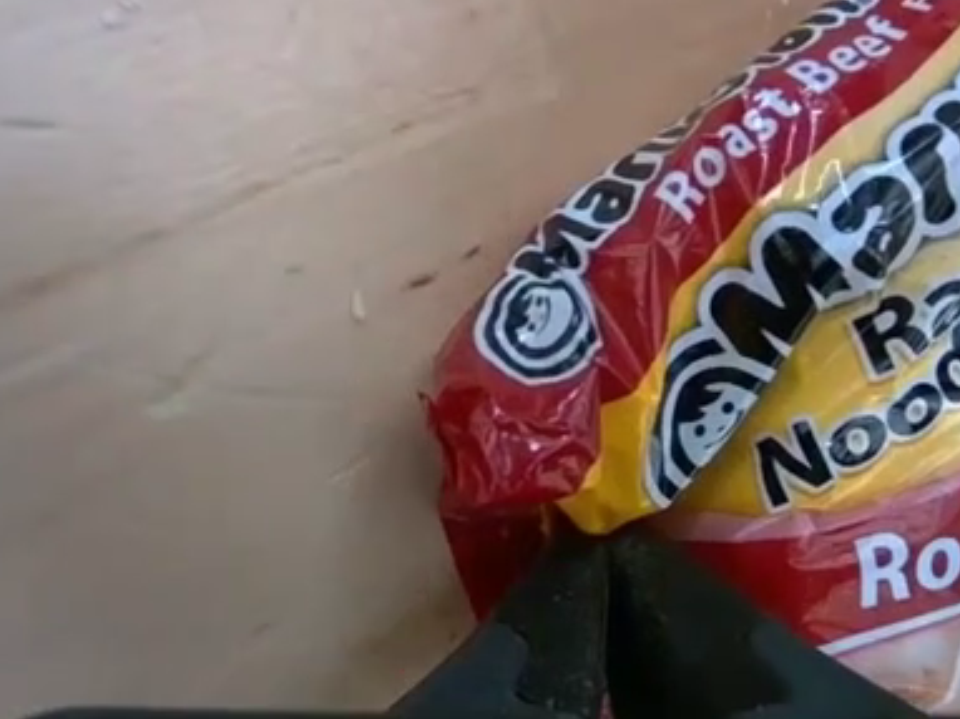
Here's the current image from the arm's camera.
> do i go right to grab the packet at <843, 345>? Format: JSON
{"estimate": true}
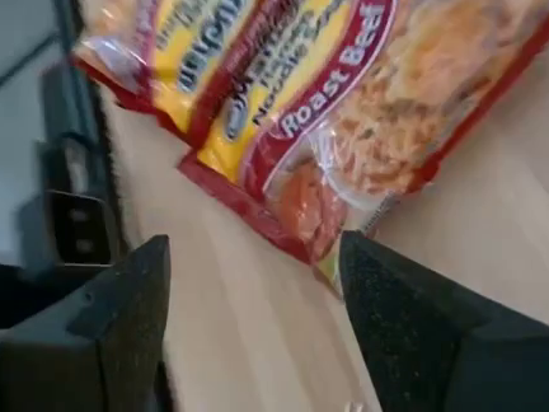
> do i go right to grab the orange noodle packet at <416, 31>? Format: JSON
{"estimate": true}
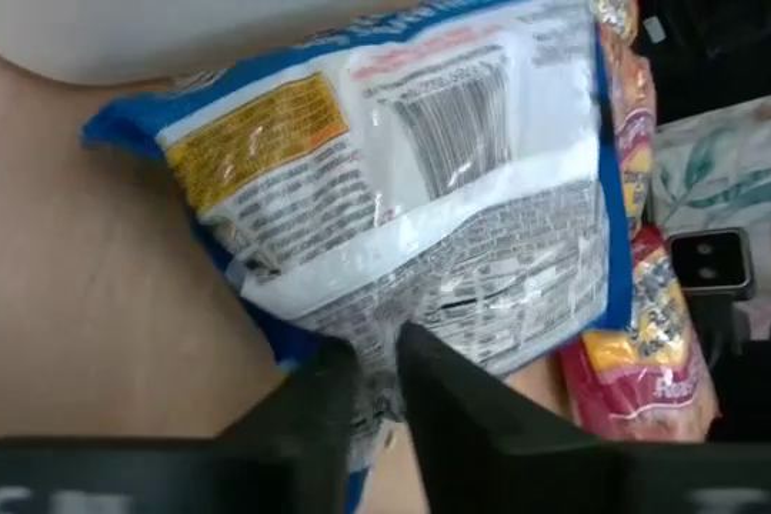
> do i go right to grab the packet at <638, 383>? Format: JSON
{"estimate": true}
